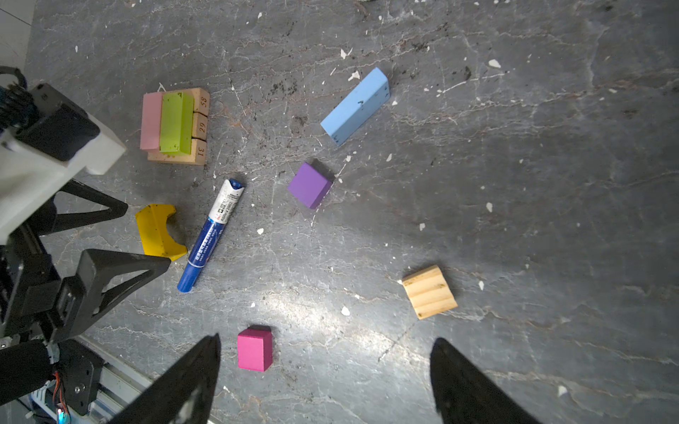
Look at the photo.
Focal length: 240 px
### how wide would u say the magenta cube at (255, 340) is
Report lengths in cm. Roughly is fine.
3 centimeters.

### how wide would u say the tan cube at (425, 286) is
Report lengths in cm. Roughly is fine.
3 centimeters.

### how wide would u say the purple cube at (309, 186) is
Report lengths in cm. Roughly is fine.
3 centimeters.

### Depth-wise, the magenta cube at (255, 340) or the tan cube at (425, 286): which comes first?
The tan cube.

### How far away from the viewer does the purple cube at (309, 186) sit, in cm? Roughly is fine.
21 centimeters.

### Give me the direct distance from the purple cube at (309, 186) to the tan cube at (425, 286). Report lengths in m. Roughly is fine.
0.12 meters.

